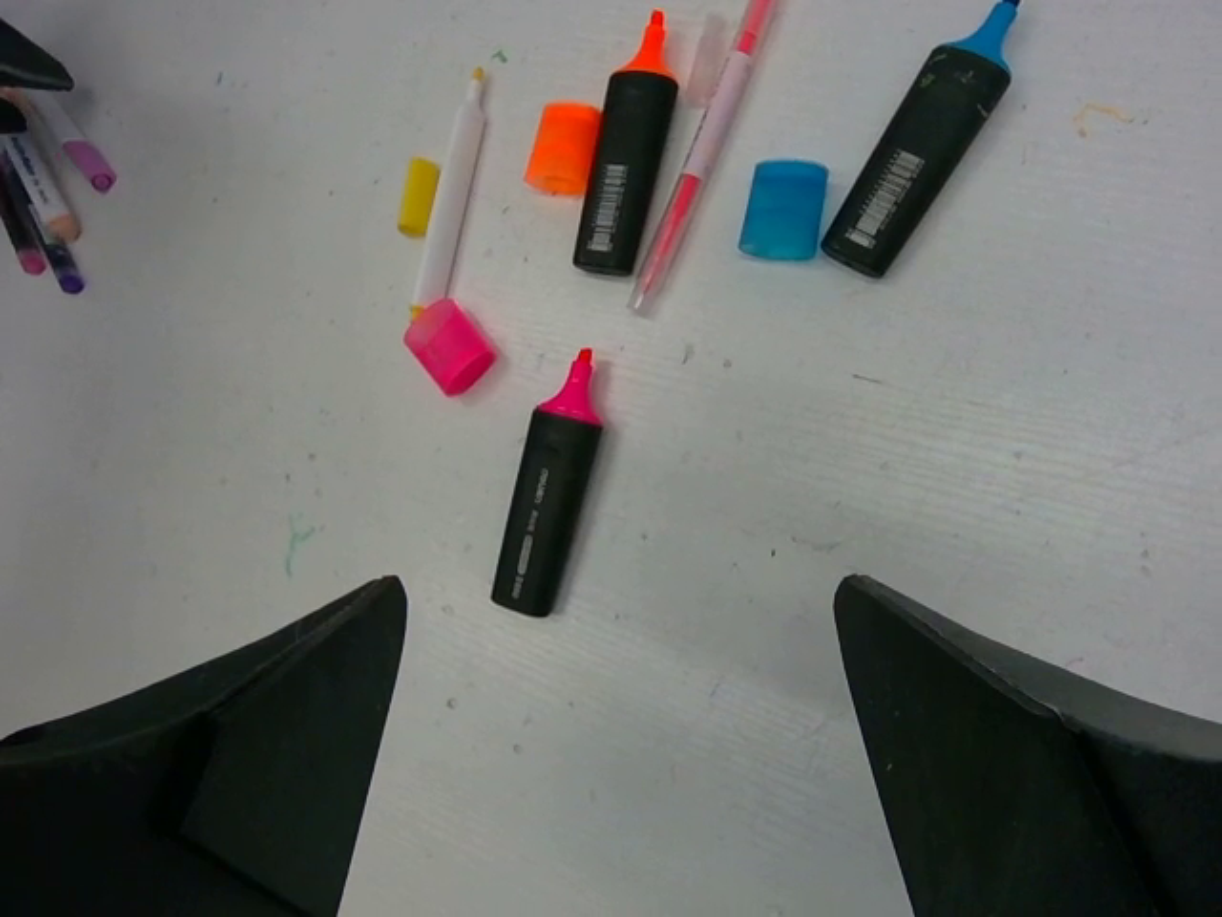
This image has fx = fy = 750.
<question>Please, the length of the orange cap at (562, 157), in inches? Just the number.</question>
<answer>1.4</answer>
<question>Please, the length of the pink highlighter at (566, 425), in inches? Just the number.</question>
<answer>3.8</answer>
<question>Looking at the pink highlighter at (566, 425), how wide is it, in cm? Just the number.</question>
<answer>2.5</answer>
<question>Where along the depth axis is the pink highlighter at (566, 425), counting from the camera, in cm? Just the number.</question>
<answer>26.8</answer>
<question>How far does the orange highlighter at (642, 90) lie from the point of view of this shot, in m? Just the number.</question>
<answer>0.272</answer>
